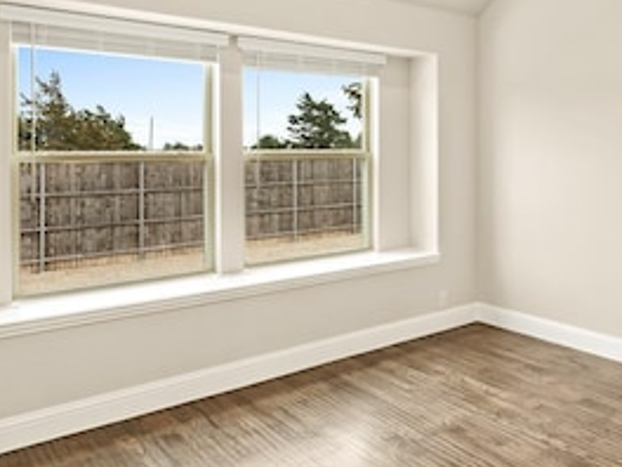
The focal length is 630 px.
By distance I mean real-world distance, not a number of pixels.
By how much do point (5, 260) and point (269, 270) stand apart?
4.73ft

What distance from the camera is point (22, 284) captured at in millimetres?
3824

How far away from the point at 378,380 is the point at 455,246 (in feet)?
4.61

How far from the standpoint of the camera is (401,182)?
4974 mm

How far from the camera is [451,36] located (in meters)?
4.63

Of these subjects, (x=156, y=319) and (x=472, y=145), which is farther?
(x=472, y=145)

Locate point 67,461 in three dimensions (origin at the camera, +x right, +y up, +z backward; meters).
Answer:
(-1.01, -0.97, -3.31)

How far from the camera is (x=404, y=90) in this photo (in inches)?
192

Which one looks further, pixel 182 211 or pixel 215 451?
pixel 182 211

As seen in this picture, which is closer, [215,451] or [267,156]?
[215,451]

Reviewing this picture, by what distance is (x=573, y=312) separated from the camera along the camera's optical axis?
418 centimetres

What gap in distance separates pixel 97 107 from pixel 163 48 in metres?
0.48

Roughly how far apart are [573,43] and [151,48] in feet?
8.70

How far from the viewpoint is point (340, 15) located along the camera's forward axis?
412 centimetres

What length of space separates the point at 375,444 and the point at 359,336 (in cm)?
133

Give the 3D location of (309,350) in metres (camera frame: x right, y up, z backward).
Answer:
(0.05, -0.72, -4.26)

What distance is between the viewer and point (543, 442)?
2984 millimetres

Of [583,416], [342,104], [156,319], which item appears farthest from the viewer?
[342,104]

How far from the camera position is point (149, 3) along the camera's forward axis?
3529 millimetres

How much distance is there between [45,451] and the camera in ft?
11.3

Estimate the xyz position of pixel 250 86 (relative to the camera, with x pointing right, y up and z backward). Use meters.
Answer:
(-0.35, 0.97, -4.23)

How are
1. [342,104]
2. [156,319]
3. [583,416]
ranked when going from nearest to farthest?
[583,416] → [156,319] → [342,104]

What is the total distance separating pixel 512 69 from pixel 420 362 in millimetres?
2209
